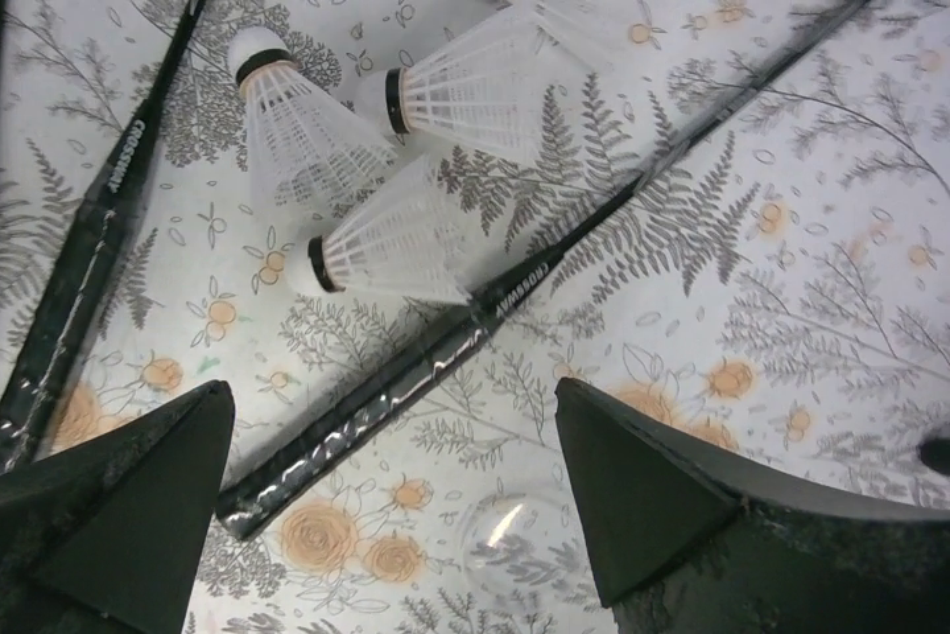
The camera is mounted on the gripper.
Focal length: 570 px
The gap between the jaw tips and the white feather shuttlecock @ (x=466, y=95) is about 13.6 cm.
